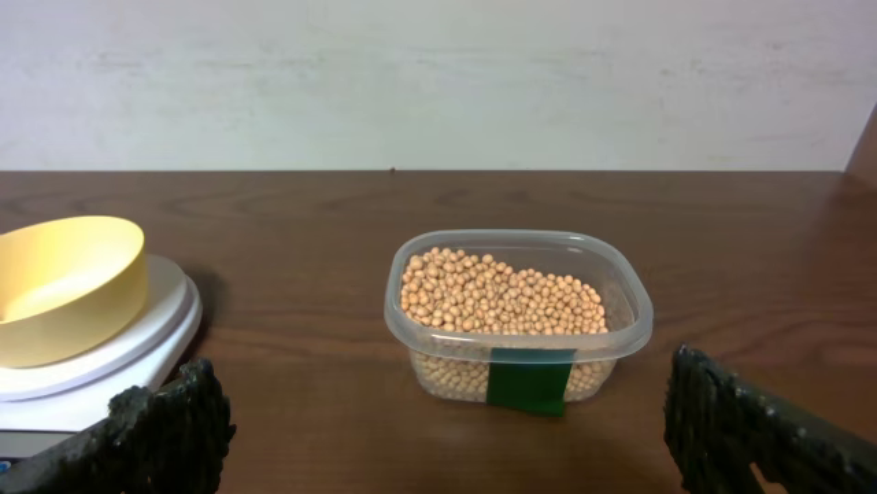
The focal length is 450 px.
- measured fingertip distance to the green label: 0.19 m
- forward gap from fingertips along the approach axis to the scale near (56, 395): 0.13 m
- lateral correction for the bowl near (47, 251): Left
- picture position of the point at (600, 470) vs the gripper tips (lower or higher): Lower
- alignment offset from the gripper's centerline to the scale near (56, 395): Left 0.23 m; down 0.12 m
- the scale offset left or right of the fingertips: Left 0.23 m
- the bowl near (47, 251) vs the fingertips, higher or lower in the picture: Higher
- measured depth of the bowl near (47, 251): 0.32 m
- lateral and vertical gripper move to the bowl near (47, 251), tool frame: Left 0.28 m; down 0.07 m
